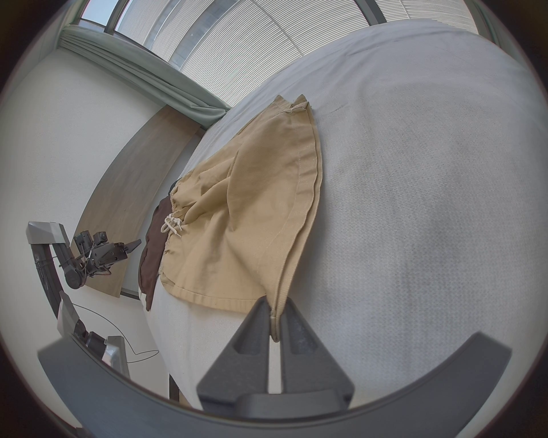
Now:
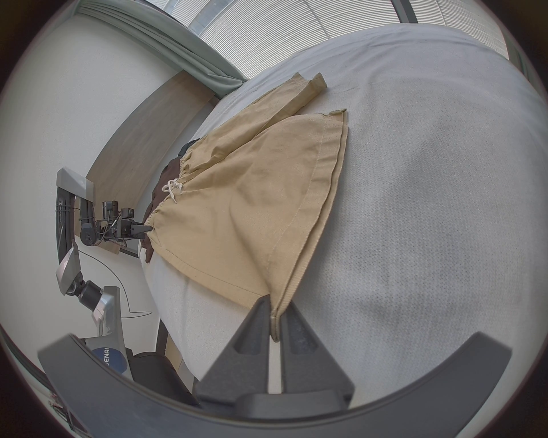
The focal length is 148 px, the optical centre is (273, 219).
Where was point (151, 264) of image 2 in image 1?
[152, 312]
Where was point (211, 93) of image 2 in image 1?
[197, 125]
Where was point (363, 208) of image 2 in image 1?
[381, 279]
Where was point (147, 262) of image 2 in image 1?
[148, 309]
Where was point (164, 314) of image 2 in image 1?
[171, 370]
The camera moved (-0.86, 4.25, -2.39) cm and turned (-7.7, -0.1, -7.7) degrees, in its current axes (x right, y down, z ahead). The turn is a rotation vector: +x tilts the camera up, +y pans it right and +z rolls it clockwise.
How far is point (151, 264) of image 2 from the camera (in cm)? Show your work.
Match in image 1: (152, 312)
Lens distortion: too large to triangulate
Depth by eye ≈ 38.7 cm
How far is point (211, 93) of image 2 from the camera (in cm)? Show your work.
Match in image 1: (197, 125)
Lens distortion: too large to triangulate
Depth by eye ≈ 102.9 cm
